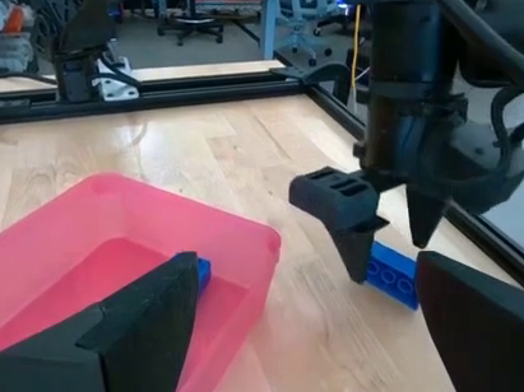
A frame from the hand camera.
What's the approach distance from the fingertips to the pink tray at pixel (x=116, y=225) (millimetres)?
Around 254 mm
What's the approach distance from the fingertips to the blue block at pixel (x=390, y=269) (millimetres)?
Around 205 mm
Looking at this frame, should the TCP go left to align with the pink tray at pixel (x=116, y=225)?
Yes
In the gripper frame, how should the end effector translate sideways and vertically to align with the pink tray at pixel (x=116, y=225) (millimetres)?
Left by 151 mm and down by 104 mm
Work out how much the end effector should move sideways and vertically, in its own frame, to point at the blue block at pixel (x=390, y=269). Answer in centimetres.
Right by 9.2 cm and down by 12.1 cm
